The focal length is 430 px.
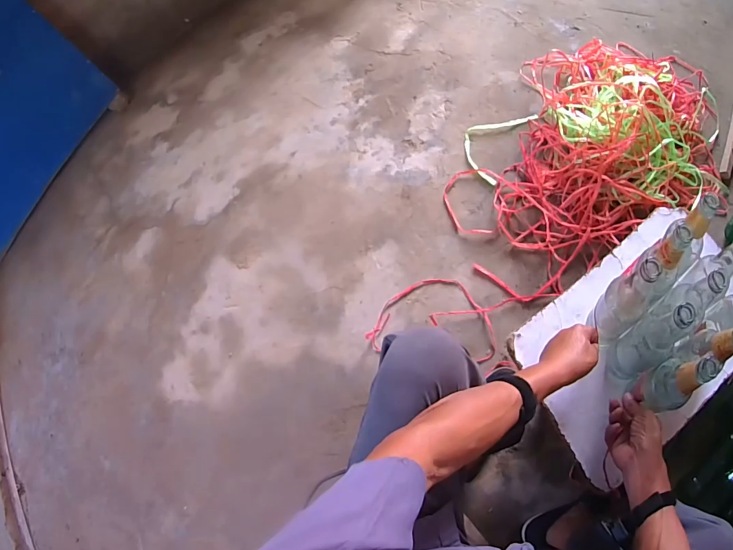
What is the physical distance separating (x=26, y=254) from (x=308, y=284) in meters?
1.39

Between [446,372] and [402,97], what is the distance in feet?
3.12

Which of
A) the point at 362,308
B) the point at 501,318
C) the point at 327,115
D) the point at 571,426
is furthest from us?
the point at 327,115

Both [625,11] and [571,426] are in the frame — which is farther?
[625,11]

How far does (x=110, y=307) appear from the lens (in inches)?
46.39

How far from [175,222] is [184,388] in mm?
532

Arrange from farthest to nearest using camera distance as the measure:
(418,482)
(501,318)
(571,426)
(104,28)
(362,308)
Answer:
1. (104,28)
2. (362,308)
3. (501,318)
4. (571,426)
5. (418,482)

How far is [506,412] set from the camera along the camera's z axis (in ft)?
1.38

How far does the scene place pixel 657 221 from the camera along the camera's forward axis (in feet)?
2.17

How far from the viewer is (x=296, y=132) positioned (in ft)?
4.05

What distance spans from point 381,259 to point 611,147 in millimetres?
627

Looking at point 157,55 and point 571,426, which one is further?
point 157,55

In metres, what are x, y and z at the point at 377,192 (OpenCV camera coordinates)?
(0.032, -0.211, 1.082)

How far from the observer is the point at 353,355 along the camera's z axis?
3.128ft

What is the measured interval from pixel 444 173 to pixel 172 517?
1140mm

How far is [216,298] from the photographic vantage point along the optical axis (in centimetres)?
109.5

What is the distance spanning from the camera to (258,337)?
1.03 m

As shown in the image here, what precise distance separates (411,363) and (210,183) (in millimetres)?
1036

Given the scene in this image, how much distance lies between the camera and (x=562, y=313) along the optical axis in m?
0.67

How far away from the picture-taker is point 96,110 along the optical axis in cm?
147.7

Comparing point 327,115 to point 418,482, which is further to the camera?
point 327,115

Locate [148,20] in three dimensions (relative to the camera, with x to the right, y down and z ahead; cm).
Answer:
(-96.2, -116.8, 149.9)

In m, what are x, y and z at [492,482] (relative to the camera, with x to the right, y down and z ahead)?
(0.280, 0.437, 0.796)
